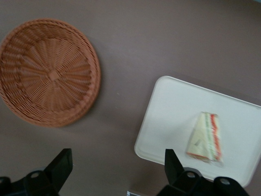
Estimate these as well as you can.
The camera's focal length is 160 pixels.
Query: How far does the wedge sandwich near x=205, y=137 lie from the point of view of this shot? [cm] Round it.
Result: approx. 48 centimetres
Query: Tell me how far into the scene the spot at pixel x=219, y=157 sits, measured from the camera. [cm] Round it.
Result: approx. 49 centimetres
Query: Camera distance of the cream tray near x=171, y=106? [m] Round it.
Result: approx. 0.48 metres
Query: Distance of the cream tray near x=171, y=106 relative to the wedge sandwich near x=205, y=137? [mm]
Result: approx. 139 millimetres
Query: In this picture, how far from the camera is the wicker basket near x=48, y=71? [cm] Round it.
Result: approx. 47 centimetres
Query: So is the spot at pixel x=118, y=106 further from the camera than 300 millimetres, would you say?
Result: yes
